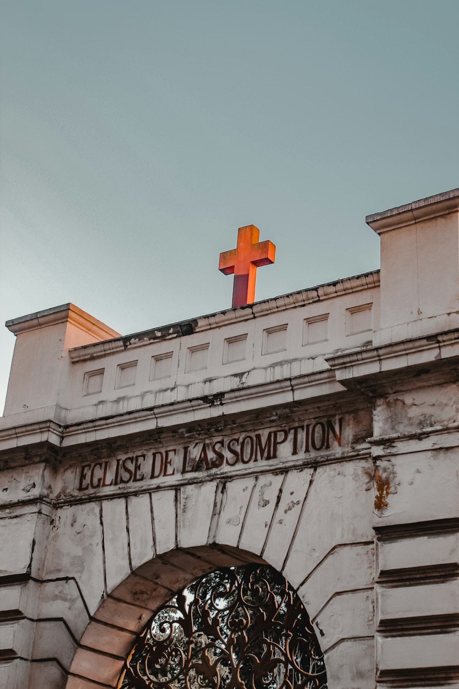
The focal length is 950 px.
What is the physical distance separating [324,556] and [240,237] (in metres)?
3.72

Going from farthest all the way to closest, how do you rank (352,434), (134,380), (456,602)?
(134,380)
(352,434)
(456,602)

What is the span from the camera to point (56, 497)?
9.13m

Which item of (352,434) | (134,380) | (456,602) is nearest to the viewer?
(456,602)

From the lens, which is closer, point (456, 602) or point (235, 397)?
point (456, 602)

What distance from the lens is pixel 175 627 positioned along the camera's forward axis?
8586 mm

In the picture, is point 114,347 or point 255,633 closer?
point 255,633

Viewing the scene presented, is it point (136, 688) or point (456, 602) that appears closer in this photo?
point (456, 602)

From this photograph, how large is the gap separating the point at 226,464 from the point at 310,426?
840mm

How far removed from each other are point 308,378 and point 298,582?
1.65 m

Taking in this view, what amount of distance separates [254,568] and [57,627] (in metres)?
1.84

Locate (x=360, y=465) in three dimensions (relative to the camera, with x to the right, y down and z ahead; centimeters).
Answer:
(105, 97, 762)

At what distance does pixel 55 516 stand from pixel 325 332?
3115 mm

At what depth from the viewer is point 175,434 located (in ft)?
28.5

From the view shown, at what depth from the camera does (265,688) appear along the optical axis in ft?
25.6

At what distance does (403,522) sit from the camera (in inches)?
273

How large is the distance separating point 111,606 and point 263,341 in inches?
107

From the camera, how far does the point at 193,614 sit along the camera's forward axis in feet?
27.9

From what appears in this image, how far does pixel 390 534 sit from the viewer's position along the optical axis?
6977 millimetres

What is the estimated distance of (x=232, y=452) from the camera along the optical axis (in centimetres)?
834

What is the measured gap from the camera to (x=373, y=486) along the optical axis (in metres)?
7.33

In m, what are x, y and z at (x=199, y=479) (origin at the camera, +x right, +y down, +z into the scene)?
(-0.26, 1.18, 8.35)

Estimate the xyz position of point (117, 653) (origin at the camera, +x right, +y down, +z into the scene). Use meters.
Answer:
(-1.01, 2.79, 8.59)
